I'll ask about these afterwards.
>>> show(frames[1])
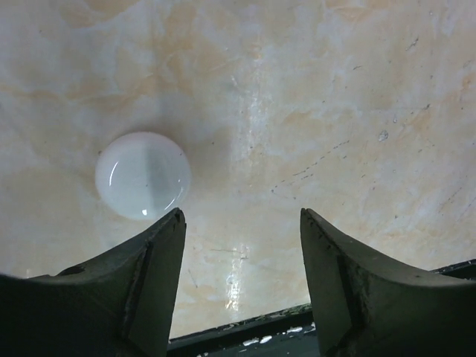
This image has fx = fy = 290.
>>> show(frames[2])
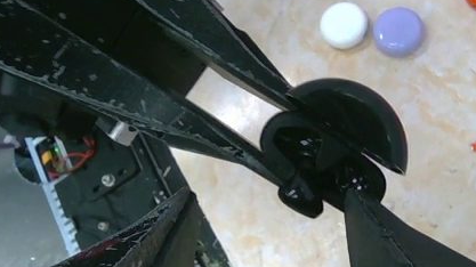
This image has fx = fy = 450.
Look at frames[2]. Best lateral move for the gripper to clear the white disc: left.
